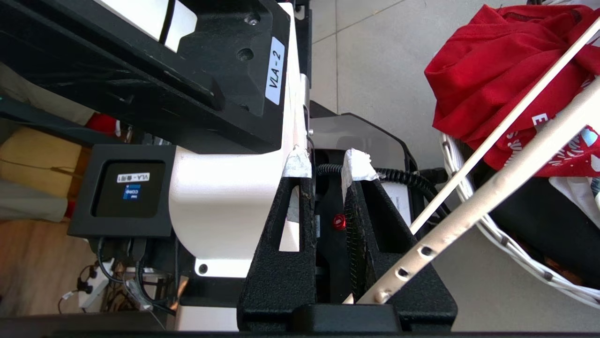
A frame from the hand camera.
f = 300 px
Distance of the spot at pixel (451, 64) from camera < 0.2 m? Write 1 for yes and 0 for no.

0

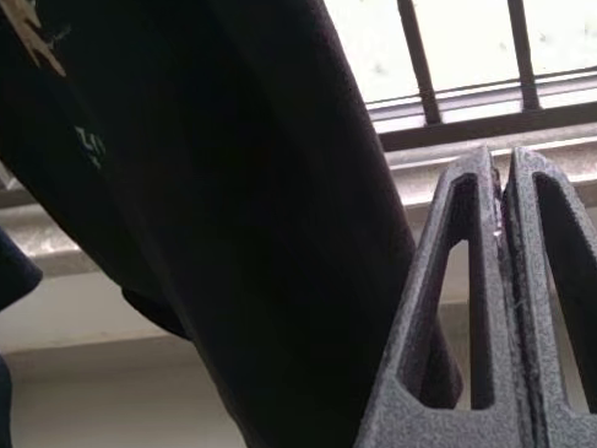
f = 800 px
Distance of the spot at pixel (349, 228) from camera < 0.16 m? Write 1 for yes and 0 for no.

0

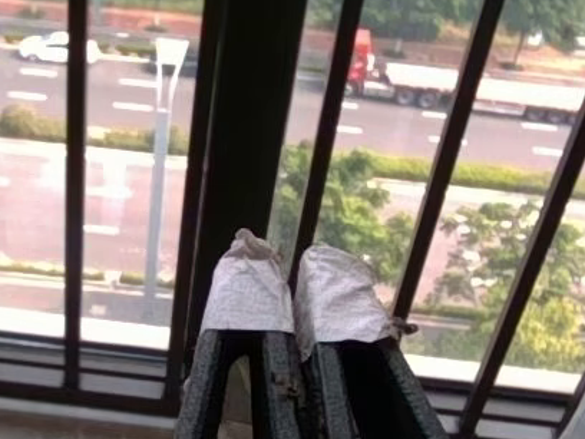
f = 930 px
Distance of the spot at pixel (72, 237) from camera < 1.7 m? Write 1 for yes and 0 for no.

1

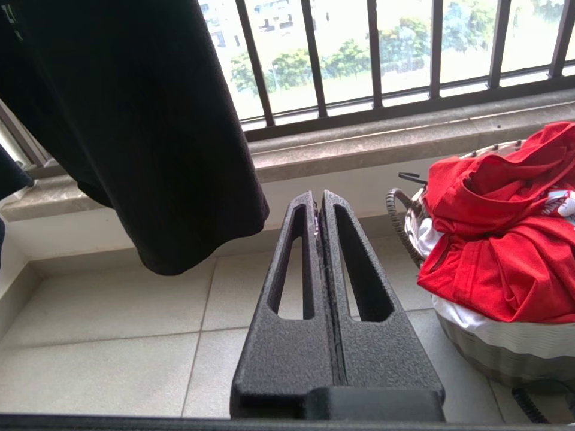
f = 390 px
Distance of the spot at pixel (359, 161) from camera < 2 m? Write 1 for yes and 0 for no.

1

